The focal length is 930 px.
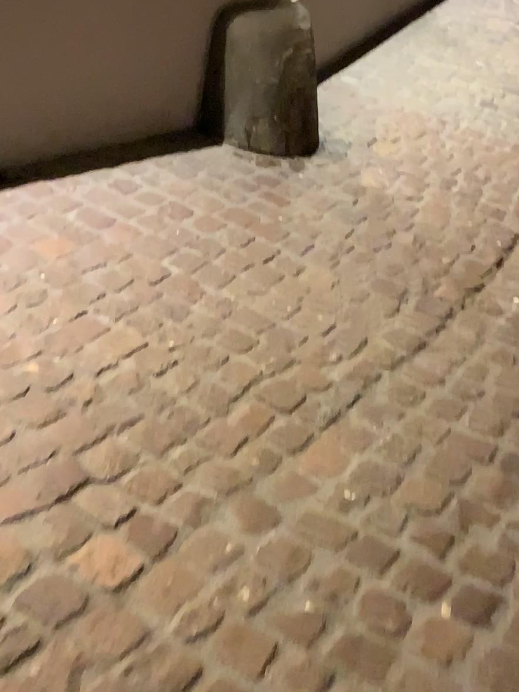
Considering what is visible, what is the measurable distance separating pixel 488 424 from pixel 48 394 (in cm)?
97

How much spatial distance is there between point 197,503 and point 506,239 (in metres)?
1.61

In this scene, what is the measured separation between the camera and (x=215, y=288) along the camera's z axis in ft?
7.99

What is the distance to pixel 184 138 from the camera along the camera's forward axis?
317 centimetres

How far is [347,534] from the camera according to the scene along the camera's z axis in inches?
68.6

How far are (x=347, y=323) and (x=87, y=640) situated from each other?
3.81ft

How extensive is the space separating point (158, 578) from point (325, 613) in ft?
0.97

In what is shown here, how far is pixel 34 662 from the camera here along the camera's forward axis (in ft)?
4.73

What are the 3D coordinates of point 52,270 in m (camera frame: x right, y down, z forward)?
(-0.53, -0.19, 2.38)

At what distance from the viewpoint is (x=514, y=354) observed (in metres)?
2.36

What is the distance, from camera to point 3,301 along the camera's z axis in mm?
2237

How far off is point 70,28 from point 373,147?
48.6 inches

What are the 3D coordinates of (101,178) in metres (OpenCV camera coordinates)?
(-0.48, -0.51, 2.84)

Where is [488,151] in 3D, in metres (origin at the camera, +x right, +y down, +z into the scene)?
(0.88, -0.75, 3.59)

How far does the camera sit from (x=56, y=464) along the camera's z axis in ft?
5.94

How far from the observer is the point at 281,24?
10.1 ft

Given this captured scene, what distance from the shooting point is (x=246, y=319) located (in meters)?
2.34

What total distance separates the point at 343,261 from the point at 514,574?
1200 mm
